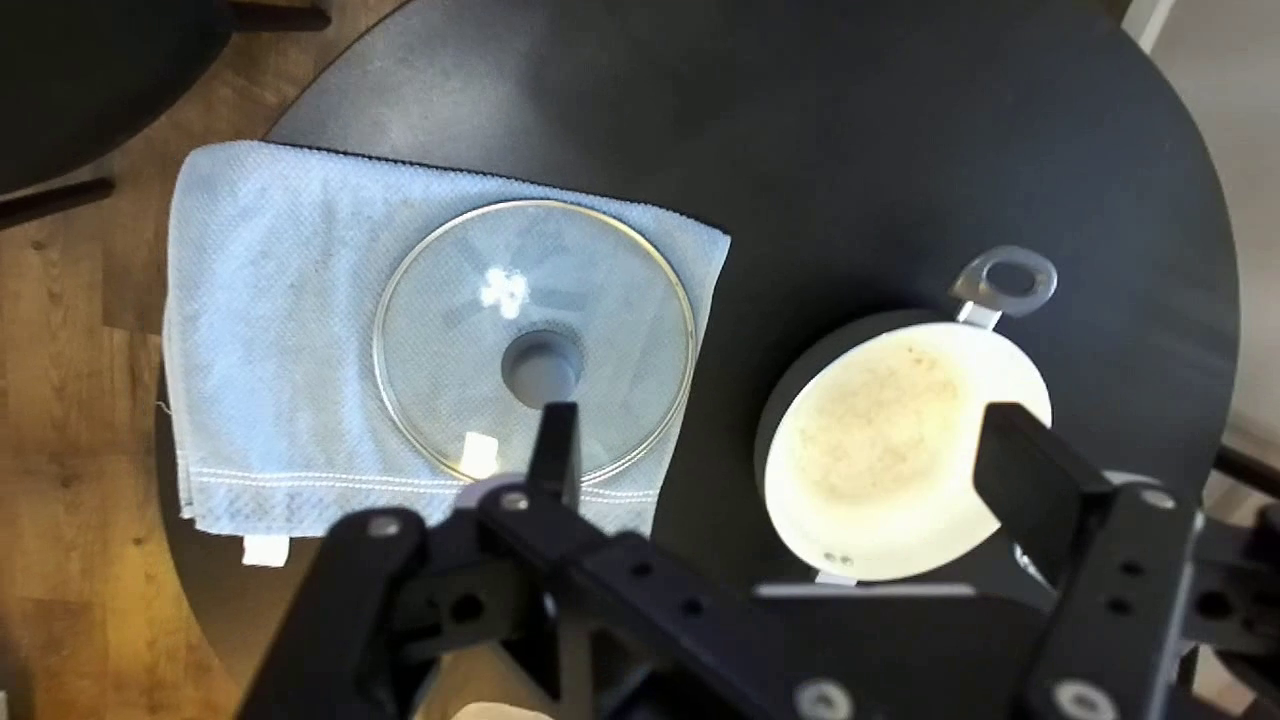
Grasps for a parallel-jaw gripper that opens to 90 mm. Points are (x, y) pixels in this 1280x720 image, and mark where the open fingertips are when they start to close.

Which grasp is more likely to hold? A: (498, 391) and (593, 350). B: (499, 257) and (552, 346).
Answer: A

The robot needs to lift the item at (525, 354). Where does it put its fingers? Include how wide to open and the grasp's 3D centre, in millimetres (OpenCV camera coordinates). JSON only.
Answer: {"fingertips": [[489, 358], [591, 373]], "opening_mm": 82, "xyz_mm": [-83, 3, 591]}

